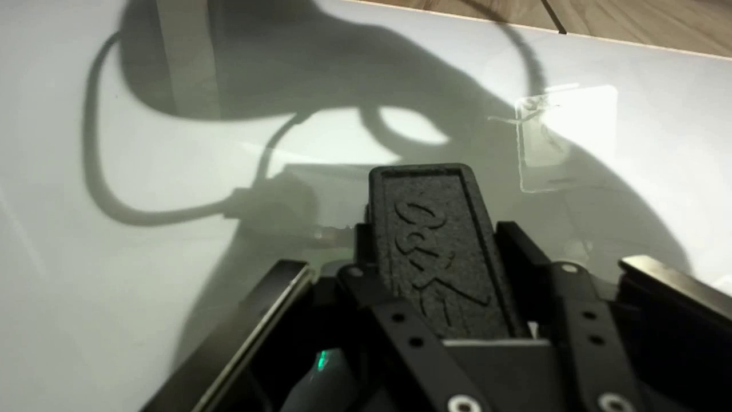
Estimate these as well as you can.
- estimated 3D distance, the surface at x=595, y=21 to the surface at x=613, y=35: 0.06 metres
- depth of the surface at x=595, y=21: 0.62 metres
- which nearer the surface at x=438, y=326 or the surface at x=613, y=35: The surface at x=438, y=326
